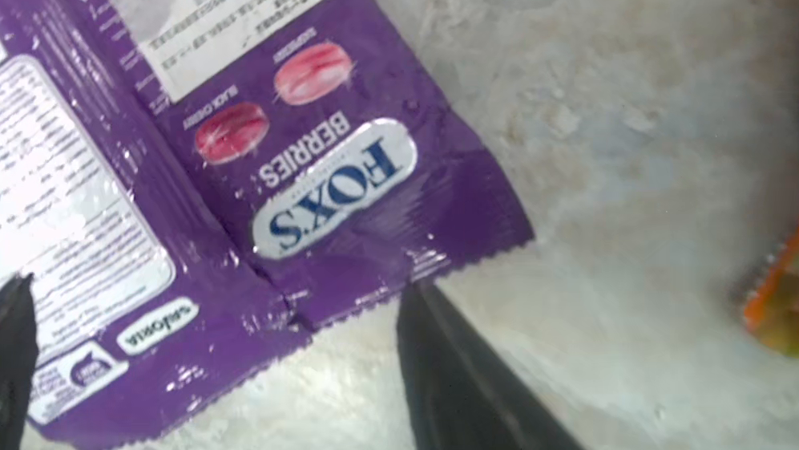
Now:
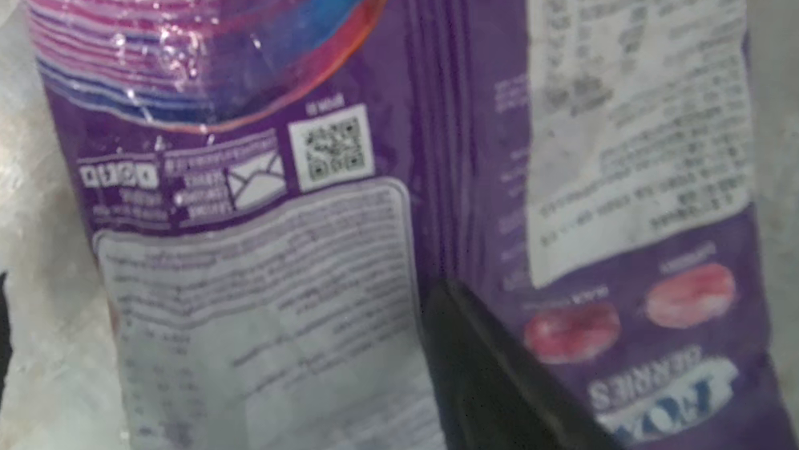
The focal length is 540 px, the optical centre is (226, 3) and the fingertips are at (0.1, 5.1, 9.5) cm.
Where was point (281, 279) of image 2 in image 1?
out of view
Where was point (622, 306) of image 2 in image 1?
[263, 101]
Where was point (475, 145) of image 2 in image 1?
[67, 13]
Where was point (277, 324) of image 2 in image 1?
out of view
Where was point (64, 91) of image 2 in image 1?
out of view
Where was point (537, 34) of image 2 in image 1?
out of view
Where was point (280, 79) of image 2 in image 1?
out of view
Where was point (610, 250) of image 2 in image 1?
[230, 59]
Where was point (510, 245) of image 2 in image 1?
[140, 76]
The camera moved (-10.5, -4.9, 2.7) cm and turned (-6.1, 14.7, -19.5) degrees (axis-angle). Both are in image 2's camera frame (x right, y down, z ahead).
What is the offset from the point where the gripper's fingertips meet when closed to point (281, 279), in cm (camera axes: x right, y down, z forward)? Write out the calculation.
Match in image 1: out of view, so can't triangulate
Depth ≈ 8.7 cm
Right of the camera ≈ 0.9 cm
Down from the camera ≈ 4.2 cm
From the fingertips = (right, down, depth) − fingertips = (0.9, 4.2, 8.7) − (0.1, 5.1, 9.5) = (0.8, -0.9, -0.8) cm
Is that point where the fingertips would close? maybe
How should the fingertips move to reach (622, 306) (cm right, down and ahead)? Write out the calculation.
Match in image 1: (263, 101)
Lens distortion: small
Corrected for the turn = (263, 101) rotated by (6.1, -14.7, 19.5) degrees = (100, 28)
Disparity in x = 100 − 622 = -522 px
Pixels from centre = 100 − 226 = -126 px
Depth = (focal length × move right − pixels from centre × move ahead) / disparity = (540 × (-10.5) − (-126) × 2.7) / (-522) = (-5670 − (-340.2)) / (-522) = -5329.8 / (-522) = 10.2 cm
Right of the camera ≈ 7.5 cm
Down from the camera ≈ 5.4 cm
From the fingertips = (right, down, depth) − fingertips = (7.5, 5.4, 10.2) − (0.1, 5.1, 9.5) = (7.4, 0.3, 0.7) cm
Is that point where the fingertips would close? no
